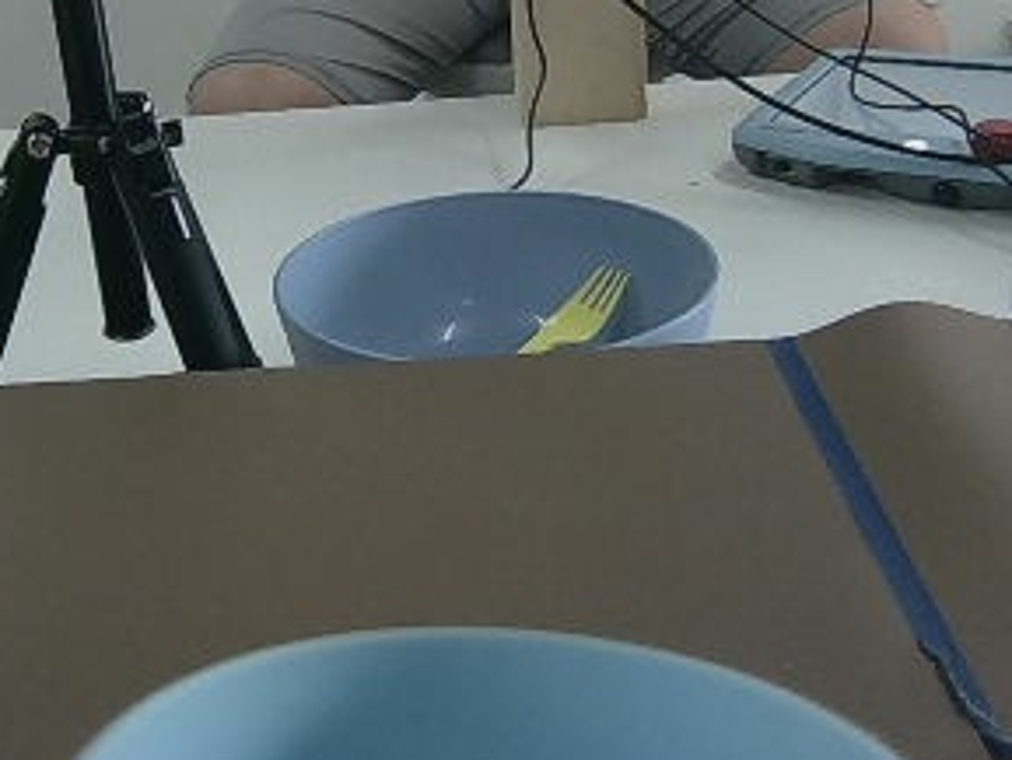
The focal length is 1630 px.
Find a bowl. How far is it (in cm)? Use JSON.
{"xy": [432, 278], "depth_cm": 79.4}
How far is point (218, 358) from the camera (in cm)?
66.4
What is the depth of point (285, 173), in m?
1.152
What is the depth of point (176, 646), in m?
0.467
